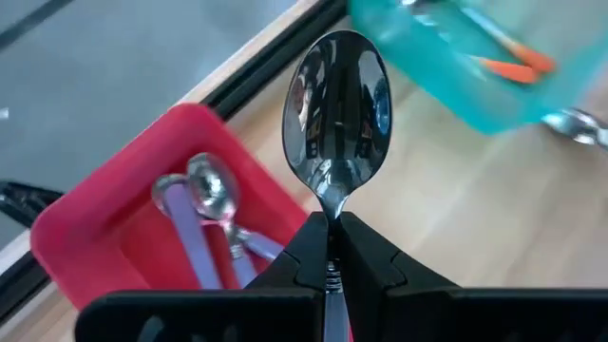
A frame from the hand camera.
Of the surface at 423,26 and the surface at 36,164, which sits deeper in the scene?
(1) the surface at 36,164 (2) the surface at 423,26
(1) the surface at 36,164
What is the depth value of the surface at 481,255?
(1) 5 cm (2) 8 cm (3) 24 cm (4) 14 cm
(3) 24 cm
What distance separates the surface at 461,130 from the camera?
(1) 42 cm (2) 27 cm
(2) 27 cm
